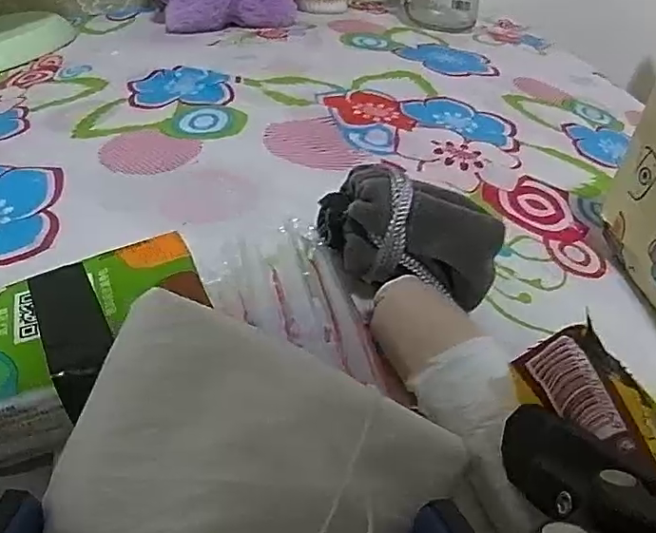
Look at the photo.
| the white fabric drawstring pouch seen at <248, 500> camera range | 103 millimetres. |
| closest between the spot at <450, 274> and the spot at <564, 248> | The spot at <450, 274>. |
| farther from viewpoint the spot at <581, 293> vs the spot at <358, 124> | The spot at <358, 124>. |
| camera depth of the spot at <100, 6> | 562 millimetres. |
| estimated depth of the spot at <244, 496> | 103 millimetres. |
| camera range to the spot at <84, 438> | 107 millimetres. |
